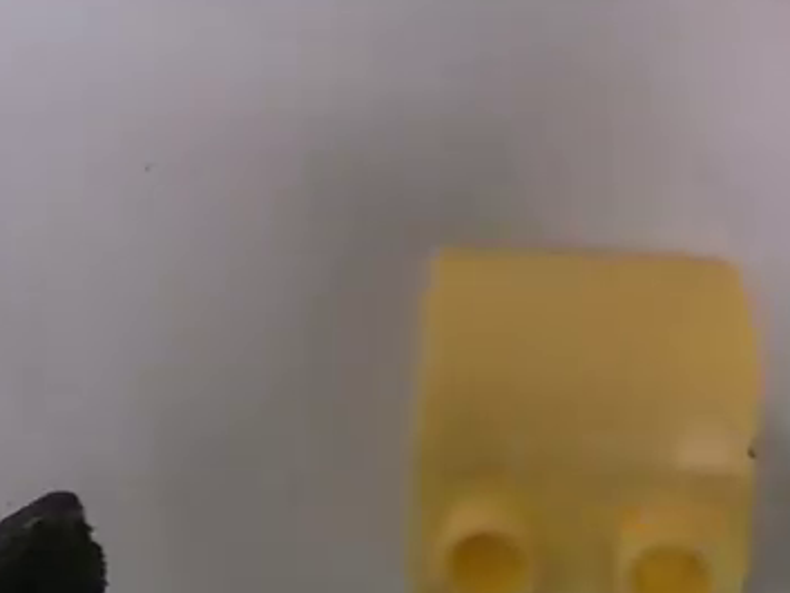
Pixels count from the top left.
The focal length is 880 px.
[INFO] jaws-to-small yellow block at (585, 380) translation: right: 1.1 centimetres, up: 2.6 centimetres, back: 0.6 centimetres
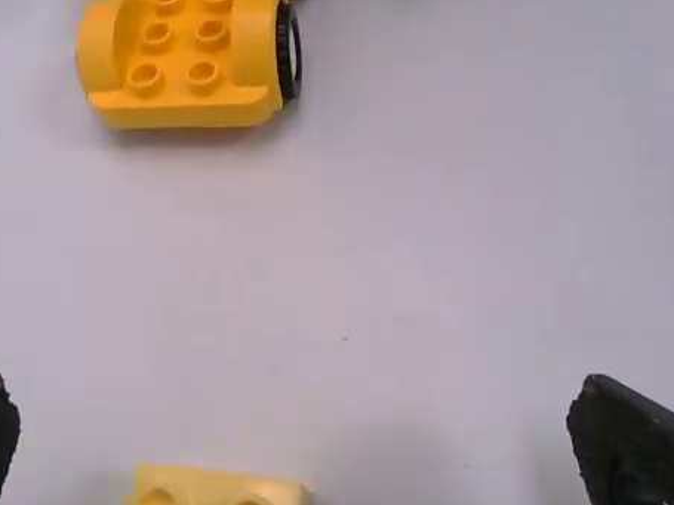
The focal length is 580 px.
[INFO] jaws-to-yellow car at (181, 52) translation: left: 3.0 centimetres, up: 3.6 centimetres, forward: 9.4 centimetres
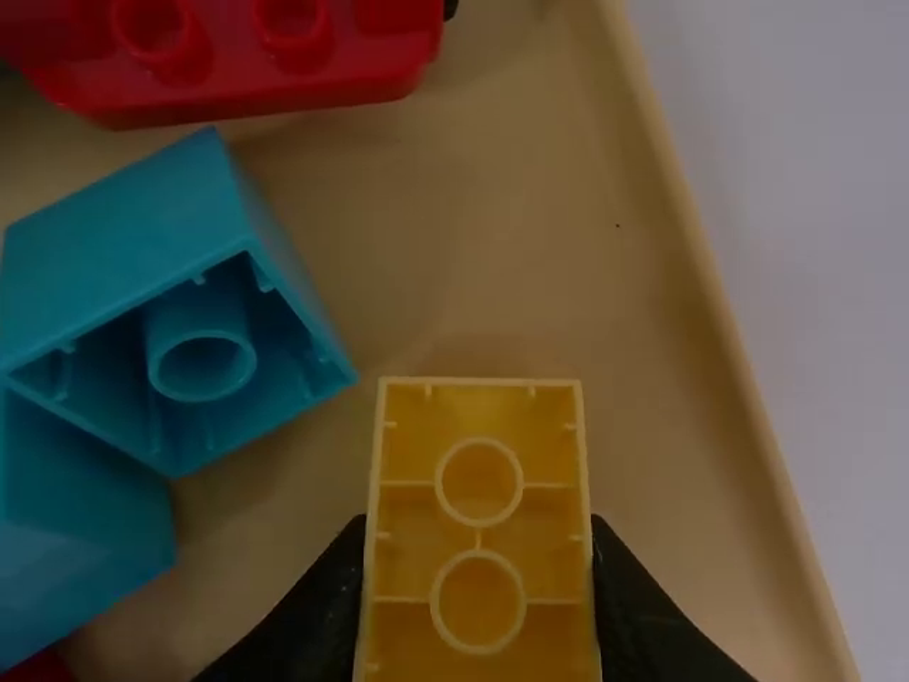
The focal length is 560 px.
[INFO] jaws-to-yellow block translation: right: 0.1 centimetres, up: 1.4 centimetres, back: 1.0 centimetres
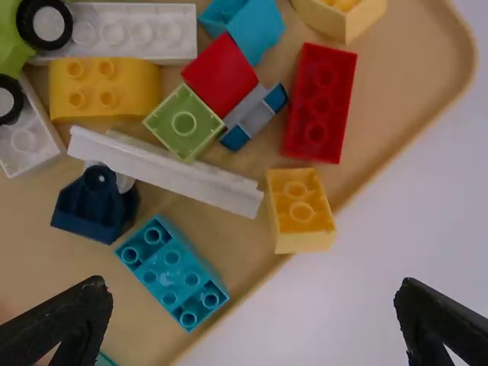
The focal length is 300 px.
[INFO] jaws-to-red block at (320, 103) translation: right: 3.9 centimetres, up: 4.0 centimetres, forward: 10.3 centimetres
